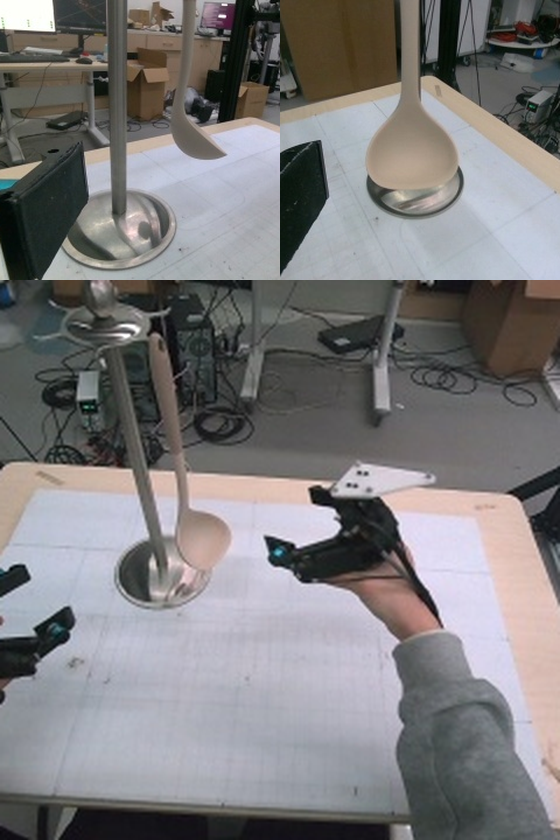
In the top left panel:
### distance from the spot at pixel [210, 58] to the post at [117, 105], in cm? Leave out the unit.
344

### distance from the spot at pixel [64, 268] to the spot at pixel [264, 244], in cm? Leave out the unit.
24

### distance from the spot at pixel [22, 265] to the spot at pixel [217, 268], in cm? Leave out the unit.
26

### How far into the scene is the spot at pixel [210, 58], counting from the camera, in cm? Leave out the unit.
338

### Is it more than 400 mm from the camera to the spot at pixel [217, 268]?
nope

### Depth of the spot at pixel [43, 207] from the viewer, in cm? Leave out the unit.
7

